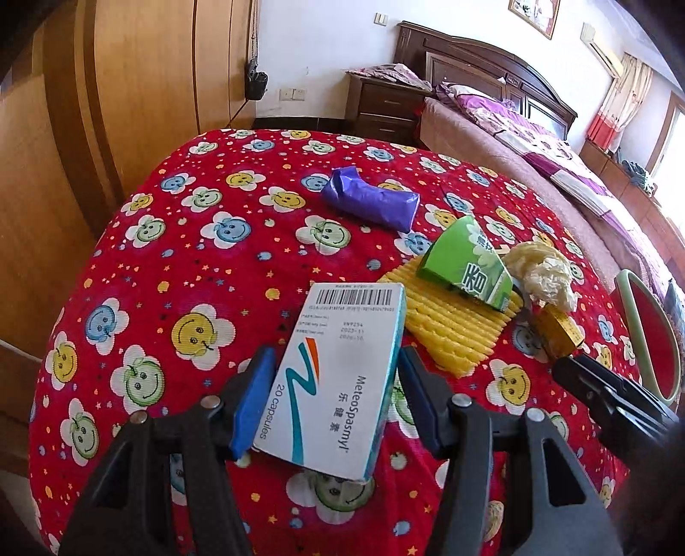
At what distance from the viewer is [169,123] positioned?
0.383 metres

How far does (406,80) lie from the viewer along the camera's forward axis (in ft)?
3.999

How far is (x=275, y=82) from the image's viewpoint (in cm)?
134.5

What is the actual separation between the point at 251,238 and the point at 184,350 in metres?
0.093

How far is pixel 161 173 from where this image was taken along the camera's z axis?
0.227 metres

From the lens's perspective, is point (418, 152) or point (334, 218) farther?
point (418, 152)

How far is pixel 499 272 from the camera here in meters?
0.146

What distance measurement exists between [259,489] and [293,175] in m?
0.250

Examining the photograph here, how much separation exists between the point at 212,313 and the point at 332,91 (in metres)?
1.870

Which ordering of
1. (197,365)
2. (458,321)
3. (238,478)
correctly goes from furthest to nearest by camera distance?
(458,321) > (197,365) > (238,478)

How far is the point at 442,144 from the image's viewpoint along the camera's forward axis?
1201 mm

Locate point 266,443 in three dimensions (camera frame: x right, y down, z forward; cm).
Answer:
(-2.9, 6.4, 8.8)

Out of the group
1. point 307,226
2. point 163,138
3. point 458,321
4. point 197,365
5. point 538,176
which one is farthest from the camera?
point 538,176

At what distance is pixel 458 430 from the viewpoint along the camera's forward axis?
65 millimetres

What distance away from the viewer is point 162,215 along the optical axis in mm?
184

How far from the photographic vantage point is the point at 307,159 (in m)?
0.266

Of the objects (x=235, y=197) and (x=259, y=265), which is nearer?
(x=259, y=265)

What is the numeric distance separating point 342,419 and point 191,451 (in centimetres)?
5.6

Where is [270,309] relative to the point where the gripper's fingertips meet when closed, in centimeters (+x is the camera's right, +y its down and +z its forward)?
(-3.9, -1.9, 1.6)

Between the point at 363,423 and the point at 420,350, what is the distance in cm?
6.7

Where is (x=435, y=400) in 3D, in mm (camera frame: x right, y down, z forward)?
(32, 39, 77)

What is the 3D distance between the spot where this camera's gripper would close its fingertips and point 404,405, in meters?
0.044

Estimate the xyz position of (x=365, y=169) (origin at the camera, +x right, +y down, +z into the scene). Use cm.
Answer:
(2.8, -12.2, 26.4)

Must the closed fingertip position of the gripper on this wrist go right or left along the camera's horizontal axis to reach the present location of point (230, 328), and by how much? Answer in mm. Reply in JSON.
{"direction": "left", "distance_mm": 60}

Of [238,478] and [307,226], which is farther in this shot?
[307,226]

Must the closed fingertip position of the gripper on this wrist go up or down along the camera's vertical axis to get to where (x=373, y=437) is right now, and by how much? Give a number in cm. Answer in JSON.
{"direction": "down", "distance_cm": 2.0}

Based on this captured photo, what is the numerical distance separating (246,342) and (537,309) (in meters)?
0.195
